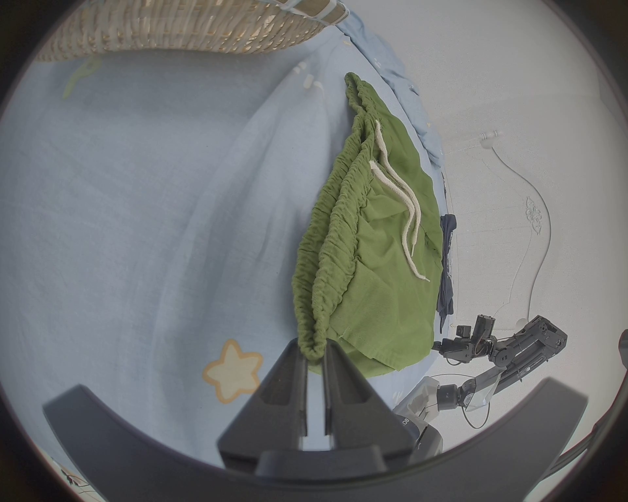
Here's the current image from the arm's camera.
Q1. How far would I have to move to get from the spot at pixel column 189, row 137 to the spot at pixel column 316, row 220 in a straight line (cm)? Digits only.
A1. 9.2

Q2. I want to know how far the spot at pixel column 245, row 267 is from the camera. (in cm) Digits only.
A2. 8.8

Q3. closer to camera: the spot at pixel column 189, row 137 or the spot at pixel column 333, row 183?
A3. spot at pixel column 189, row 137

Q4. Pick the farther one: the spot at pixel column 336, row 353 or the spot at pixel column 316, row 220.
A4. spot at pixel column 316, row 220

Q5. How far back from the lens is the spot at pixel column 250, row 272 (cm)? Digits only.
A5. 9.0

